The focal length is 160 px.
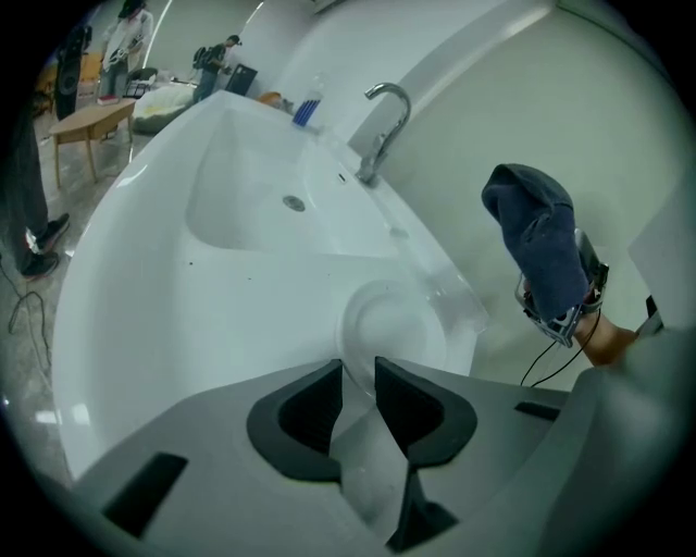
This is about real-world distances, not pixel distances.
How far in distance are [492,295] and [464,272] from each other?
120 millimetres

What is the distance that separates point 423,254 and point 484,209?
0.320 metres

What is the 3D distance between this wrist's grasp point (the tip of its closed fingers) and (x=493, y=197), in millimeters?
193

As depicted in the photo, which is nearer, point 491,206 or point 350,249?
point 491,206

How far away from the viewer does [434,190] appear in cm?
53.7

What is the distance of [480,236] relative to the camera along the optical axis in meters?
0.461

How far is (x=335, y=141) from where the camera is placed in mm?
542

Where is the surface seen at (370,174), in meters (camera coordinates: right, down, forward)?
(0.053, -0.306, 0.436)

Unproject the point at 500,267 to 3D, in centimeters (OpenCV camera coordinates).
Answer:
(48.0, -3.6, 42.5)

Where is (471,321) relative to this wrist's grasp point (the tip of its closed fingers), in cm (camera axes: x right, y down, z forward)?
(26.6, 4.6, 21.4)

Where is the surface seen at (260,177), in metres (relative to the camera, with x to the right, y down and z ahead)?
(-0.255, -0.280, 0.381)

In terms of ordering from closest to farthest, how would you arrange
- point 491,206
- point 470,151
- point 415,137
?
point 491,206
point 470,151
point 415,137

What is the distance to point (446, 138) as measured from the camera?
468mm

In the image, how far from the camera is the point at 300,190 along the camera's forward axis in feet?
1.509

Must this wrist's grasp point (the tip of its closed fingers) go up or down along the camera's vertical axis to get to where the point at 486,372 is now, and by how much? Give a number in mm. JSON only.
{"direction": "down", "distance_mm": 290}

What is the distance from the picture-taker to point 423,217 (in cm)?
57.7

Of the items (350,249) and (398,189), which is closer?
(350,249)

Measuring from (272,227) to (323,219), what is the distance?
154 millimetres

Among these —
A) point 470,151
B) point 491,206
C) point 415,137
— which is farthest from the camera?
point 415,137

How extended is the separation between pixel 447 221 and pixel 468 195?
119 mm

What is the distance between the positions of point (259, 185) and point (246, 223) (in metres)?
0.151

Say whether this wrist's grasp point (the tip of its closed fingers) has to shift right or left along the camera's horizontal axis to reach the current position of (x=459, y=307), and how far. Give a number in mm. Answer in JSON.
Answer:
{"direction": "right", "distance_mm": 238}

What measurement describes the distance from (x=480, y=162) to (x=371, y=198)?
45.4 centimetres

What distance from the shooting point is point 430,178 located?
1.769 feet

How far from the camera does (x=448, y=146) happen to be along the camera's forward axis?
0.471 m

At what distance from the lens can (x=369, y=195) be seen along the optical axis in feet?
1.242

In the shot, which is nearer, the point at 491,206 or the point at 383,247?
the point at 491,206
